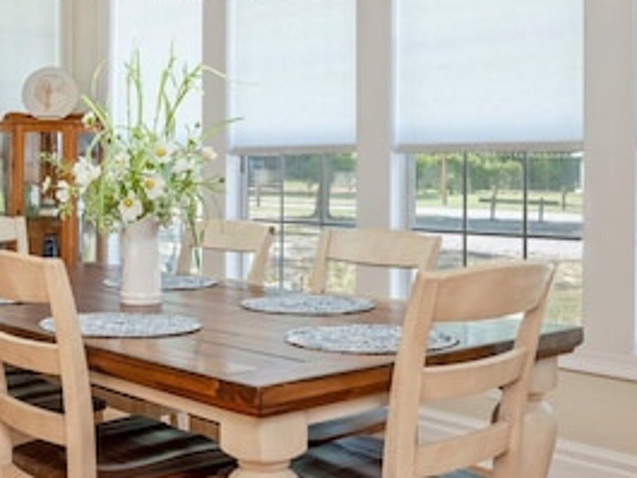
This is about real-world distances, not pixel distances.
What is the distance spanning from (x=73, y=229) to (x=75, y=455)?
3808mm

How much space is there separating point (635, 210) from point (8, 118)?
3.64 m

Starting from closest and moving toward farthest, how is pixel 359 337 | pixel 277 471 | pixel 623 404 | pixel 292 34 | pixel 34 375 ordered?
pixel 277 471
pixel 359 337
pixel 34 375
pixel 623 404
pixel 292 34

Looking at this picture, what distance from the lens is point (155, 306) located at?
9.23 ft

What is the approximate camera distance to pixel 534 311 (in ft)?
7.16

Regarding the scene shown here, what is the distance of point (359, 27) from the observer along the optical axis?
4.57 m

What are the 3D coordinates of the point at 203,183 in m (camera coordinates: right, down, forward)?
(-0.34, -0.16, 2.77)

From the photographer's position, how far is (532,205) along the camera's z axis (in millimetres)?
4073

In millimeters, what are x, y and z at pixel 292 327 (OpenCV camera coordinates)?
(-73, 230, 2495)

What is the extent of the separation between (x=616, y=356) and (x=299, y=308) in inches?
60.4

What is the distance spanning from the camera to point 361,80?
15.0ft

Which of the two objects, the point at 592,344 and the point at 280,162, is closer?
the point at 592,344

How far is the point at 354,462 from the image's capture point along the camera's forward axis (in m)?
2.30

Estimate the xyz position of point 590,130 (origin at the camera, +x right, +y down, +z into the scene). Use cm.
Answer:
(103, -42, 379)

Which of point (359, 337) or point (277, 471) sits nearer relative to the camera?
point (277, 471)

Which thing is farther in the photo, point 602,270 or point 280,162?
point 280,162

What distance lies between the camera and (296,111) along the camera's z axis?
493 centimetres

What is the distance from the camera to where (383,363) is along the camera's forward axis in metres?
2.04

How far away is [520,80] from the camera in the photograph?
4015 mm

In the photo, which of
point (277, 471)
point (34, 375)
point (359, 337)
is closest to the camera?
point (277, 471)

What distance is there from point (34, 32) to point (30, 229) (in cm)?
141

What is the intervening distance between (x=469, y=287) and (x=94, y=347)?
2.83 ft

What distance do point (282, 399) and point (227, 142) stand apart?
3.61 metres
